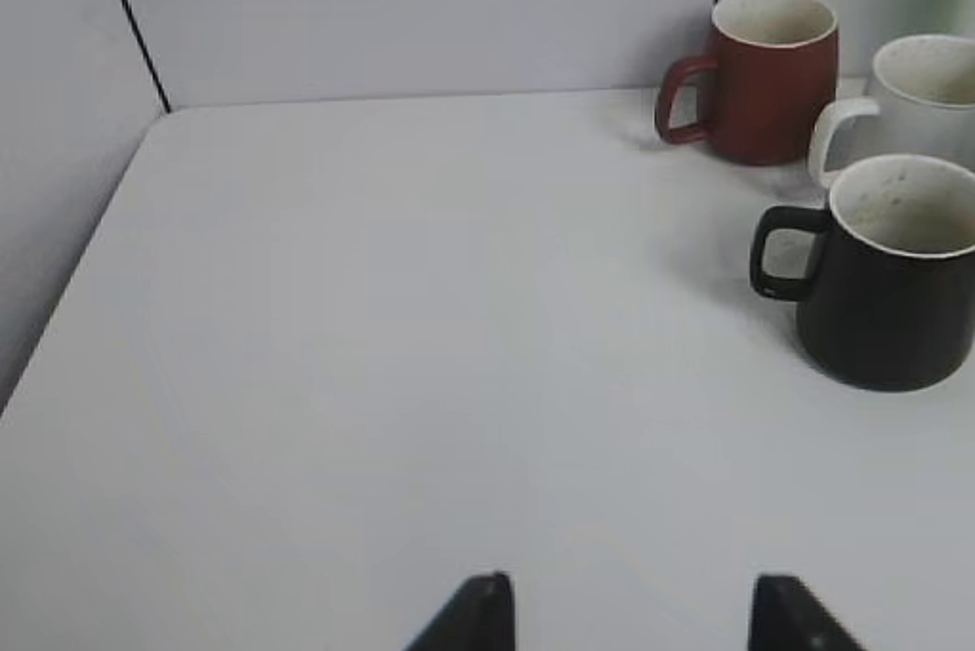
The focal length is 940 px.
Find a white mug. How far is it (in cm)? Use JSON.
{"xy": [945, 113], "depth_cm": 51.0}
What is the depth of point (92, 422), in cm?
47.0
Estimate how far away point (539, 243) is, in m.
0.567
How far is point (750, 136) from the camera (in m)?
0.600
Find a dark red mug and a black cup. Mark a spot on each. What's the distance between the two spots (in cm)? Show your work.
Dark red mug: at (767, 69), depth ≈ 56.8 cm
Black cup: at (890, 294), depth ≈ 43.9 cm
Gap in the image plane ≈ 15.3 cm
Depth gap = 56.8 − 43.9 = 12.9 cm
Distance = √(gap in the image plane² + depth gap²) = √(15.3² + 12.9²) = 20.0 cm
